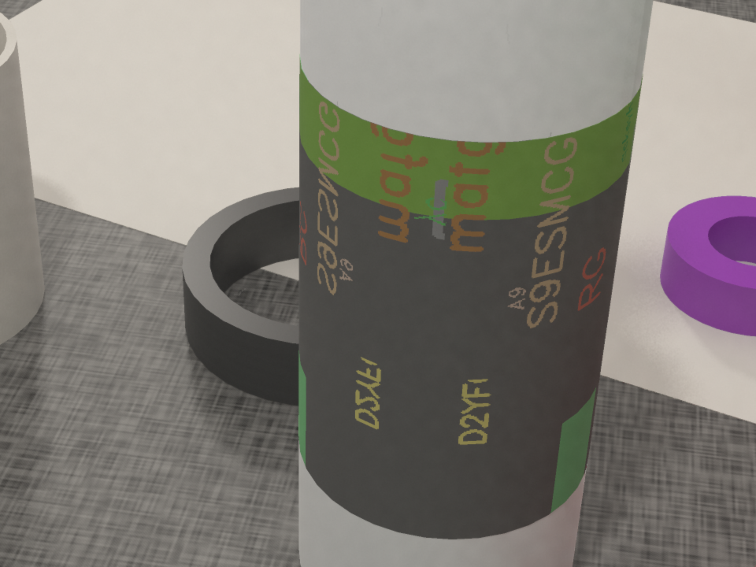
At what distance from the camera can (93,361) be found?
49.1 cm

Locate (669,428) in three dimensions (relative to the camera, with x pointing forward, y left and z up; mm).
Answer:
(473, -90, -45)

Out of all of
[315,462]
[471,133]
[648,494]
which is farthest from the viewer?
[648,494]

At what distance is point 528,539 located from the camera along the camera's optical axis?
38.0 cm

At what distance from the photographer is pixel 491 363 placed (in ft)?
1.12

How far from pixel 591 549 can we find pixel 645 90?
28.5cm

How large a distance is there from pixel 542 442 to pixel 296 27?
1.243ft

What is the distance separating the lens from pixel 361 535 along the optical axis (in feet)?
1.25

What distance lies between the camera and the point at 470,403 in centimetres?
34.9

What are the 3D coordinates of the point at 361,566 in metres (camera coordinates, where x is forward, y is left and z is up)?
(0.387, 0.004, -0.071)

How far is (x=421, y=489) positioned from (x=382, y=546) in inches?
0.93

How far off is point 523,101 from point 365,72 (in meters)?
0.03

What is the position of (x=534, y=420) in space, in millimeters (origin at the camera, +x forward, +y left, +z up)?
(357, -36, -32)

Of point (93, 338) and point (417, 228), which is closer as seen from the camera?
point (417, 228)

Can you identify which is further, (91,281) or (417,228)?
(91,281)

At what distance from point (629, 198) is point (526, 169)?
27.7cm

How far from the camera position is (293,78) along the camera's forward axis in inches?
25.91

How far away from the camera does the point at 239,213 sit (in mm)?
521

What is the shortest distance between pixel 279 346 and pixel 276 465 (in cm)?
3.7

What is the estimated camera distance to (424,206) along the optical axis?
320mm

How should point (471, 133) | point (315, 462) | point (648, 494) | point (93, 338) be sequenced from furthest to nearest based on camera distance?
point (93, 338) → point (648, 494) → point (315, 462) → point (471, 133)

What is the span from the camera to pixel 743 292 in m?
0.50
